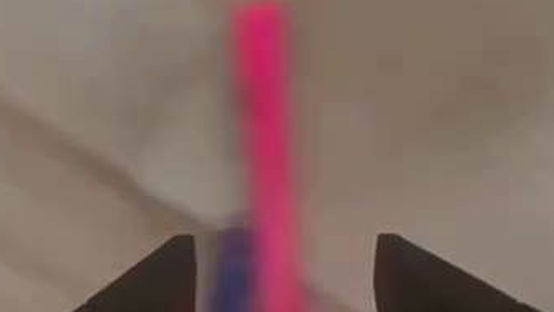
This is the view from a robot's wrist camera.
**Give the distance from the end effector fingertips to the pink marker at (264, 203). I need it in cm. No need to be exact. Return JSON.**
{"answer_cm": 3}

